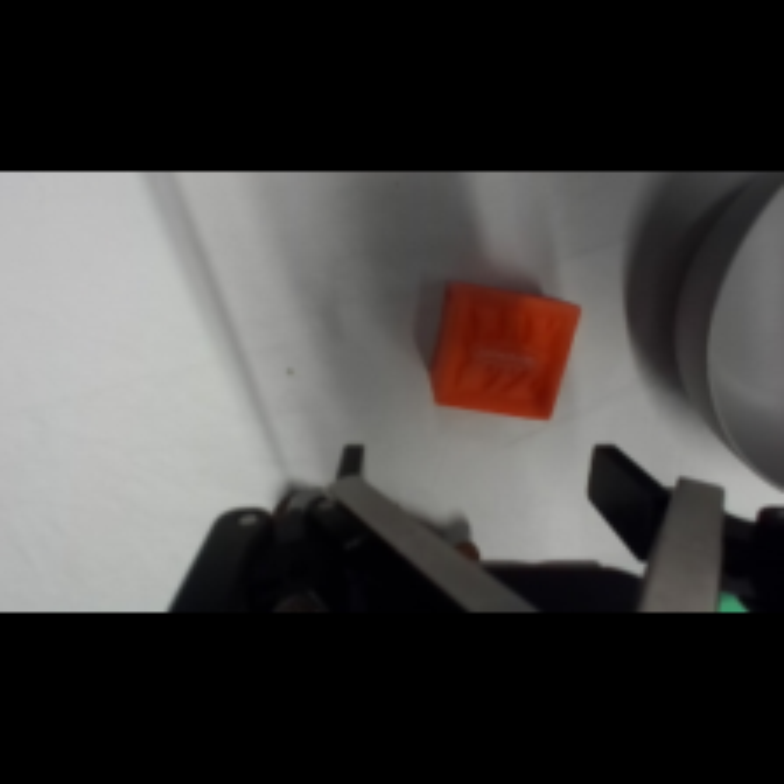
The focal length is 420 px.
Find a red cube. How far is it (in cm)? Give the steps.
Pixel: (505, 351)
Opposite edges: (490, 410), (511, 293)
Apparent span = sqrt((511 - 490)^2 + (410 - 293)^2) = 119 px
Real span ≈ 5.4 cm
Depth = focal length * real span / apparent span = 420 * 5.4 / 119 = 19.1 cm
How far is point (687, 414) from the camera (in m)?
0.248
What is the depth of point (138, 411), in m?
0.257
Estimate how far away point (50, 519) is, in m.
0.280
